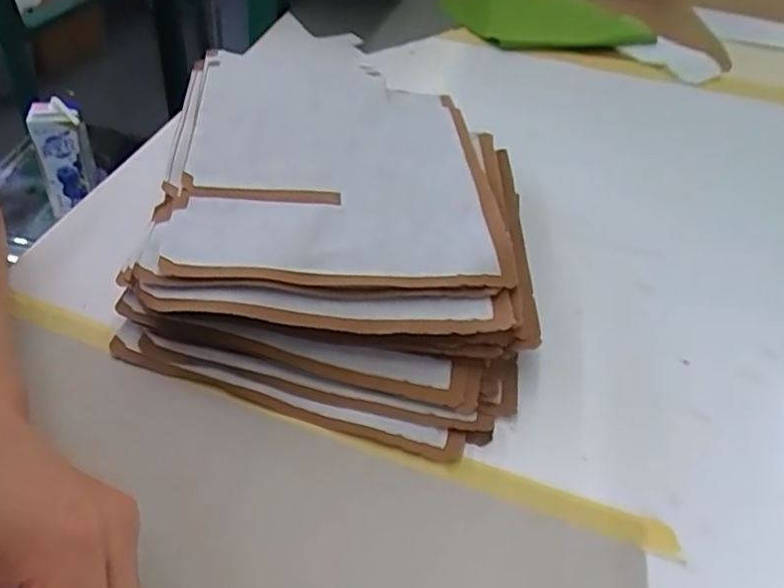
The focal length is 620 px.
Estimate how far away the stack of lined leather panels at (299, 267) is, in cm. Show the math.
Opposite edges: (152, 212), (540, 345)
Physical span ≈ 27.6 cm
Apparent span = √((540 - 152)² + (345 - 212)²) = 410 px
Depth = focal length × physical span / apparent span = 620 × 27.6 / 410 = 41.7 cm
